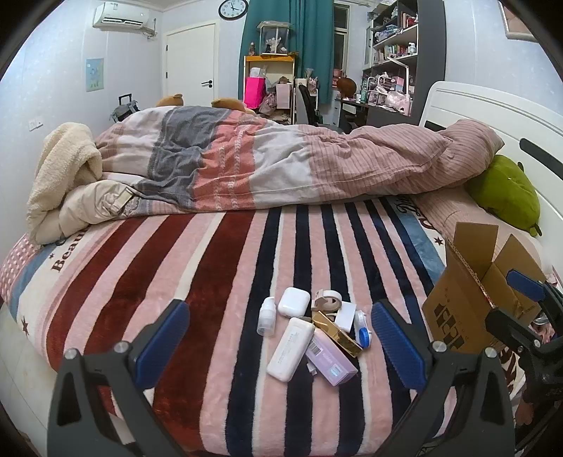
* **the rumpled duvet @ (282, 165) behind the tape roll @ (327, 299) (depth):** 21.7 cm
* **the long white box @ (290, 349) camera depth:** 24.3 cm
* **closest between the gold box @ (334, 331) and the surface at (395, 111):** The gold box @ (334, 331)
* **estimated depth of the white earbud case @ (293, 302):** 32.3 cm
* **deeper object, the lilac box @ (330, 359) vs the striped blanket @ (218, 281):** The striped blanket
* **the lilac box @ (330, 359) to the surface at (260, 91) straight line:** 268.8 cm
